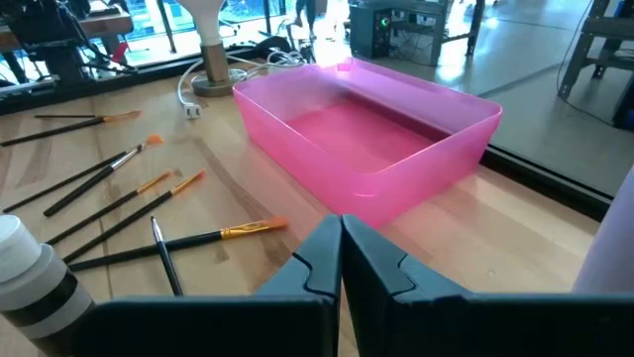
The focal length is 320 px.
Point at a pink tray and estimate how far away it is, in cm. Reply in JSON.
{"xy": [377, 135], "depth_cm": 41.3}
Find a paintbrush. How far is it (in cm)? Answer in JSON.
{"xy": [153, 140], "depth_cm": 43.1}
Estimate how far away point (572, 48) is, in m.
3.339
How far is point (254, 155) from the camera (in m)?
0.389
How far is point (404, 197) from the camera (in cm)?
27.6
